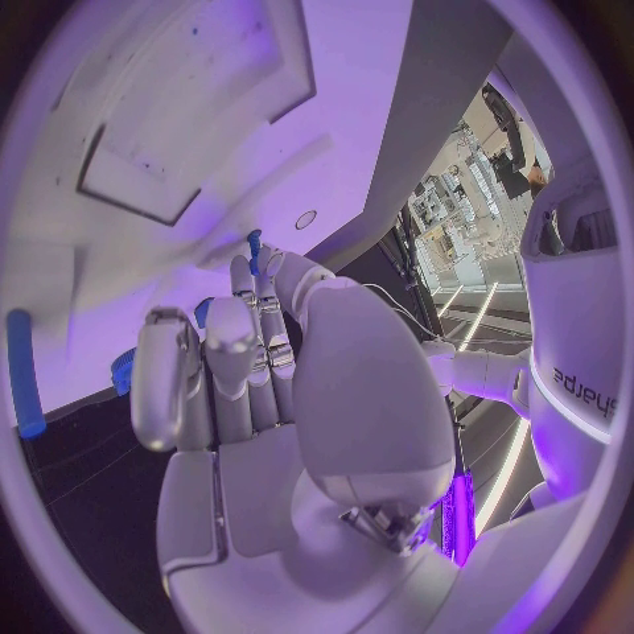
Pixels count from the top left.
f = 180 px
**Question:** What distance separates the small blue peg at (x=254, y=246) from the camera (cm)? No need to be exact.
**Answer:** Approx. 12 centimetres.

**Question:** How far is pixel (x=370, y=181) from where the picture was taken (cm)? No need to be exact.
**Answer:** Approx. 17 centimetres.

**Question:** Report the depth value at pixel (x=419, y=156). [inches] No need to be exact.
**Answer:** Approx. 7 inches.

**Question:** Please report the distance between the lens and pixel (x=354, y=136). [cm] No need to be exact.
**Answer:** Approx. 10 centimetres.

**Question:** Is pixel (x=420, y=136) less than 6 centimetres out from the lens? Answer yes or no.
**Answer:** No.

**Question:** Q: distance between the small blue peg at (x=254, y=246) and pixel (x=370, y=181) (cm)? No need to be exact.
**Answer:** Approx. 14 centimetres.

